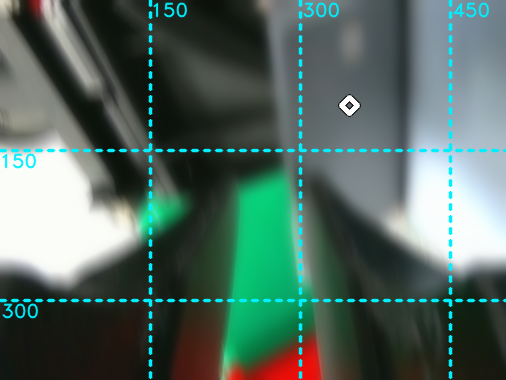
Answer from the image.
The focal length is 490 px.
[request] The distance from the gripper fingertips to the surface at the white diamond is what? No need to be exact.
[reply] The surface at the white diamond lies roughly 3 cm from the fingertips.
